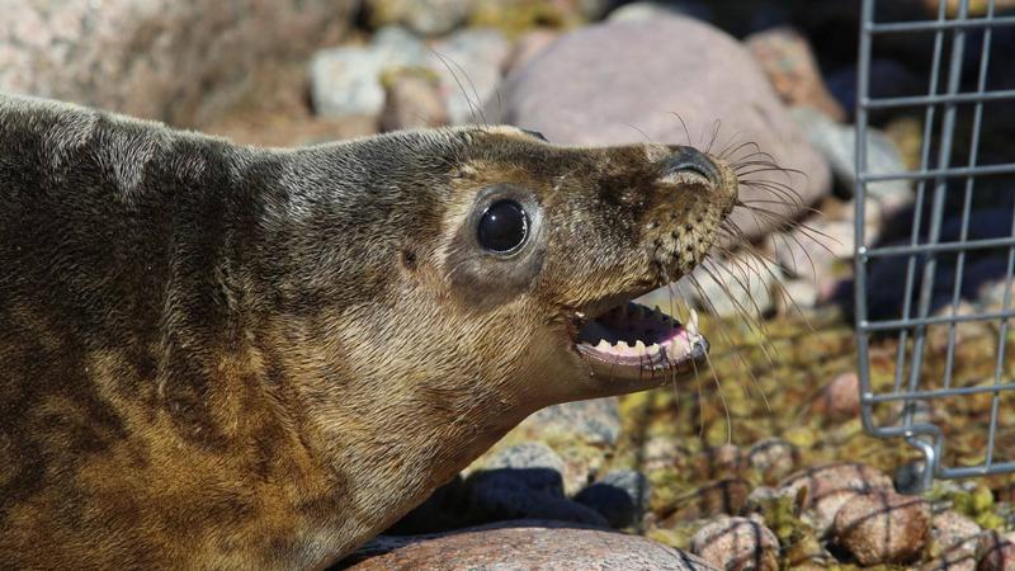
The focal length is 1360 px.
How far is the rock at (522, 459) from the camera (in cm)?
574.2
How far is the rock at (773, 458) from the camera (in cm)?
594.1
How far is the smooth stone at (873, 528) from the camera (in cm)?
495.3
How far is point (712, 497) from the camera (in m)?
5.629
